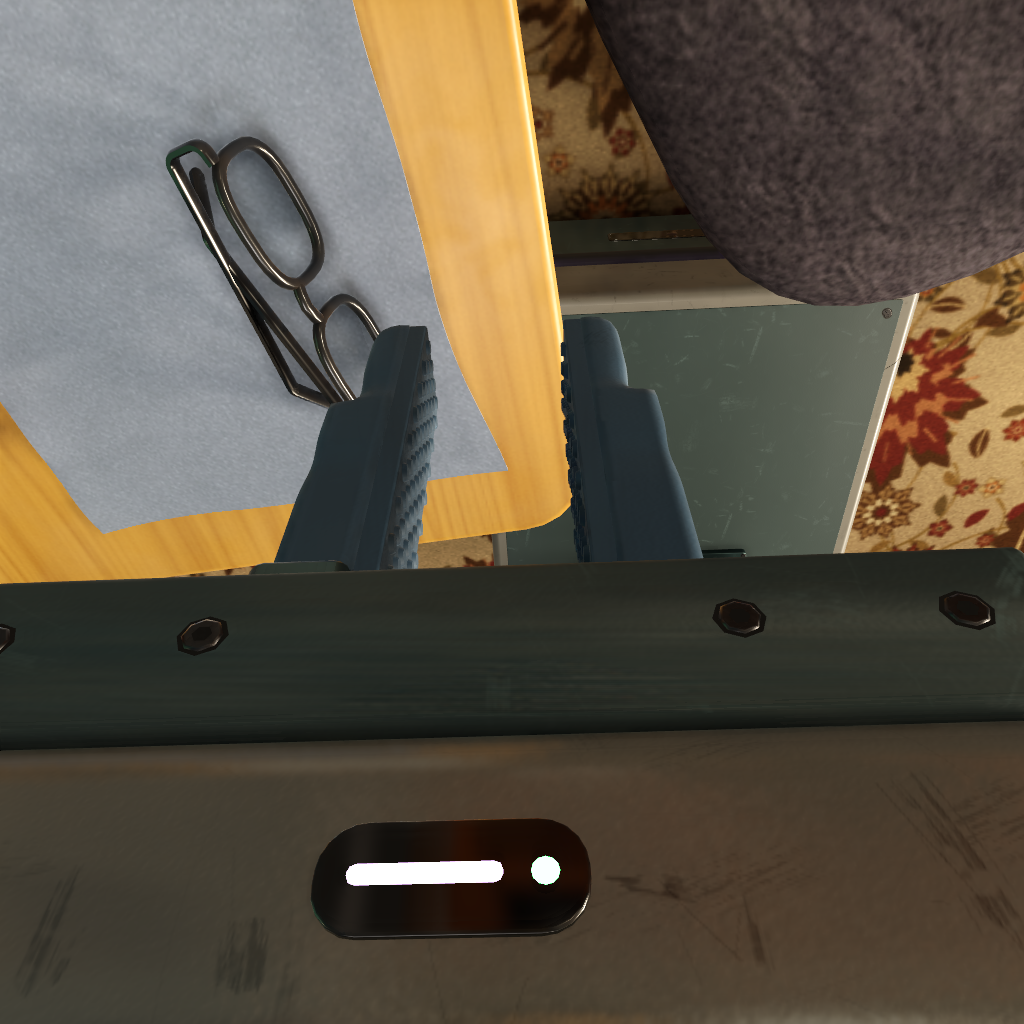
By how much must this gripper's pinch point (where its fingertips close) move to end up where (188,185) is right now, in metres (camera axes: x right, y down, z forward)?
(-0.115, -0.089, 0.122)

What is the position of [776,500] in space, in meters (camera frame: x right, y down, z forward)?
(0.304, -0.013, 0.894)

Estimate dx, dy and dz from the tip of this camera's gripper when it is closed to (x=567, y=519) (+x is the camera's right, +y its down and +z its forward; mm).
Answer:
(68, 39, 751)

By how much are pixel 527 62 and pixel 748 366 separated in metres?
0.407

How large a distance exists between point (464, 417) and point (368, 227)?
0.098 metres

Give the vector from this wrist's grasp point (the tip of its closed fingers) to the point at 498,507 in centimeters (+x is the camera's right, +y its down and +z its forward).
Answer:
(-0.4, 2.8, 25.0)

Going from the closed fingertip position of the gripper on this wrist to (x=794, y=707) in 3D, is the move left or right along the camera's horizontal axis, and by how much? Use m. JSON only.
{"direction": "right", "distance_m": 0.026}

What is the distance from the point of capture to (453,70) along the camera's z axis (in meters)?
0.284

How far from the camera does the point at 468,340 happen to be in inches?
13.81

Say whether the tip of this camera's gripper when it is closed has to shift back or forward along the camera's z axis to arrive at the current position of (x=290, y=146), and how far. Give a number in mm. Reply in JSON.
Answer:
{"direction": "forward", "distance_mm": 138}

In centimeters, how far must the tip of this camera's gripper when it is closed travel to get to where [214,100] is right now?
20.8

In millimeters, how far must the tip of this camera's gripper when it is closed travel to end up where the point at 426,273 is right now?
186

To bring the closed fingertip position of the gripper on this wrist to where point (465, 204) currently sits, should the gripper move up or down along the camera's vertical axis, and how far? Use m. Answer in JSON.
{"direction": "up", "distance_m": 0.094}

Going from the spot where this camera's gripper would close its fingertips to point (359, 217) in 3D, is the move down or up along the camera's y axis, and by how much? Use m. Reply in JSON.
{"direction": "up", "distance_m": 0.089}

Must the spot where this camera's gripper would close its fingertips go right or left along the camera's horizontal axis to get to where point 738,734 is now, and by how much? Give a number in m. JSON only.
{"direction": "right", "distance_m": 0.021}

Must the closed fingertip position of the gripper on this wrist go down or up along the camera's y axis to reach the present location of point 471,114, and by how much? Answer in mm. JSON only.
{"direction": "up", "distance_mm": 119}

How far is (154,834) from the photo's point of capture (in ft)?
0.188

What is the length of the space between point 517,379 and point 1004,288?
920mm

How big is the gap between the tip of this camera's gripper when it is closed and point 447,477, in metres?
0.239

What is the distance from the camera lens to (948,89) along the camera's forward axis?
0.415 meters
